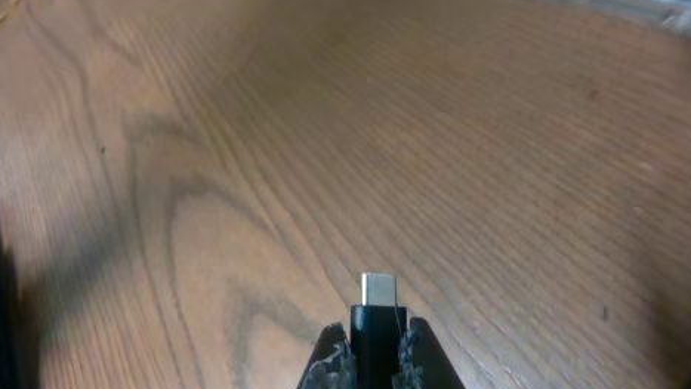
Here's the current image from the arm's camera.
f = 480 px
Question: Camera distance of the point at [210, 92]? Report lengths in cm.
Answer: Around 34.6 centimeters

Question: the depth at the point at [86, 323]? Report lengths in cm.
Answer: Around 31.8 centimeters

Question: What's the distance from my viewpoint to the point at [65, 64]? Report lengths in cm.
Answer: Around 51.2 centimeters

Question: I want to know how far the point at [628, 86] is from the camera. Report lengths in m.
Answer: Around 0.189 meters

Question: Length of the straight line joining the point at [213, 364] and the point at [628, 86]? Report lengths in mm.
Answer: Around 231 millimeters

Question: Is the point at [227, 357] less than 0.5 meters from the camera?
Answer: Yes

